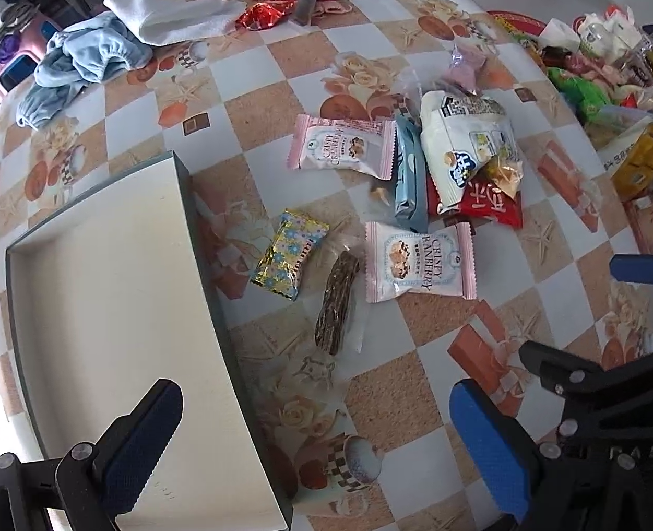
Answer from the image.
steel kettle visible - No
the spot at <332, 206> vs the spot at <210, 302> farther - The spot at <332, 206>
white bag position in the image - <466, 138>
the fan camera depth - Not in frame
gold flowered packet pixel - <289, 261>
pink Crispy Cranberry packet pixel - <419, 261>
